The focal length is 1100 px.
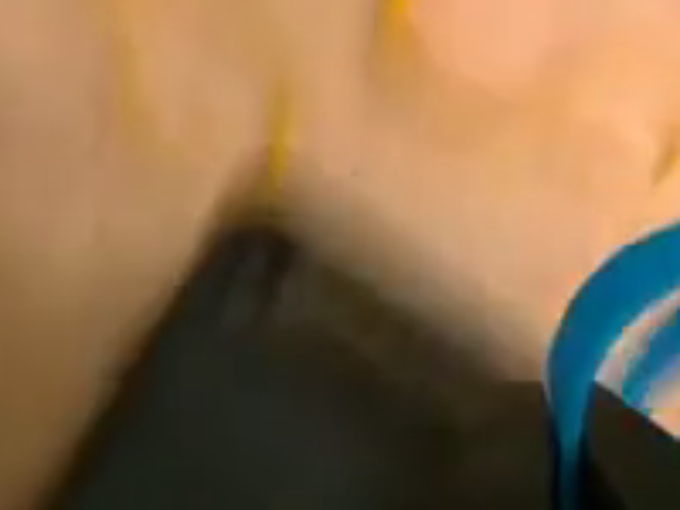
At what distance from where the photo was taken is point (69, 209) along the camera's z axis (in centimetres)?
19.9

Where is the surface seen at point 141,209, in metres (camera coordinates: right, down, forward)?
(-0.036, -0.008, 0.204)

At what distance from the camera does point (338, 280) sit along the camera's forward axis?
0.222 meters

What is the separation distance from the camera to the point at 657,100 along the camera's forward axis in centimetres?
25.4

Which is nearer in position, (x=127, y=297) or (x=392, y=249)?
(x=127, y=297)

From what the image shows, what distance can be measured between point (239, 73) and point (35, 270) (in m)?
0.052

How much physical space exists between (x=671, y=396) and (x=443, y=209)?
0.080m

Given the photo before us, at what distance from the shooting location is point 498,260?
23.8 cm

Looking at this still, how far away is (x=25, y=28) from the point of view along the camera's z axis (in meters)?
0.194

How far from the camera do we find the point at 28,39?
0.194 m

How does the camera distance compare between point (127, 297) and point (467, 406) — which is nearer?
point (127, 297)

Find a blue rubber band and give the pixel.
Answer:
(644, 297)

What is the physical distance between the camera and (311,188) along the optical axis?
21.8 cm

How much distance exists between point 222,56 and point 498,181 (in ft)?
0.217

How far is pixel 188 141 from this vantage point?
207 millimetres

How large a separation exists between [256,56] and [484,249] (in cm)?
6.4

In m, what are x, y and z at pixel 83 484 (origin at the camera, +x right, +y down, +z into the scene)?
(-0.046, 0.041, 0.203)
